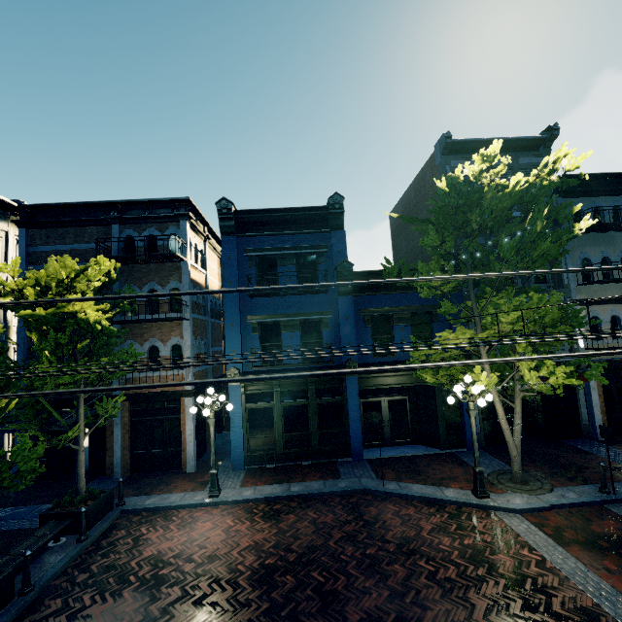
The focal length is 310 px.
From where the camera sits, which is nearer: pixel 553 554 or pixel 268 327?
pixel 553 554

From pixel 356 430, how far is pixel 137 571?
8.43 m

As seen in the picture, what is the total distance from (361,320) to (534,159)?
38.2 feet

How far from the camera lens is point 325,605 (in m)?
6.23

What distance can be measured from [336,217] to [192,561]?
12739mm

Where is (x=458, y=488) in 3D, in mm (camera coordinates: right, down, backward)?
(4860, 5855, -10266)

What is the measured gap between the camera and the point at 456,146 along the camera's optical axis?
1485cm

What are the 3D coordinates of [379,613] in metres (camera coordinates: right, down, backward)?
(1.31, 5.81, -5.97)

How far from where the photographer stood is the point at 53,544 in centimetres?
857

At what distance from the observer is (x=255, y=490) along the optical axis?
1103 centimetres

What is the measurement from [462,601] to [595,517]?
17.3ft

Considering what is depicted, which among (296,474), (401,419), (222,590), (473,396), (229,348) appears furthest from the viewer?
(401,419)

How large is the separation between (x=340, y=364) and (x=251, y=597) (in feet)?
27.4

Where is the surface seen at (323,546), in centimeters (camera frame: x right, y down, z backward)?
(31, 607, -801)

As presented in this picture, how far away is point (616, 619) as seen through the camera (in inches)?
218

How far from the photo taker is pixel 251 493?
10.8 m

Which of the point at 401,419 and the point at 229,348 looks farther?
the point at 401,419

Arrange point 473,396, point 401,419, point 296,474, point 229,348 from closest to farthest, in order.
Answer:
point 473,396, point 296,474, point 229,348, point 401,419

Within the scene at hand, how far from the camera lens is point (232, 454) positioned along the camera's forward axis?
1291 centimetres

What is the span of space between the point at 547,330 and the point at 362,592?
29.5 feet

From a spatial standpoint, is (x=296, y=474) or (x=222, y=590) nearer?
(x=222, y=590)

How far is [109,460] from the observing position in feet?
43.1

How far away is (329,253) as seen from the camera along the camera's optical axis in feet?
46.6
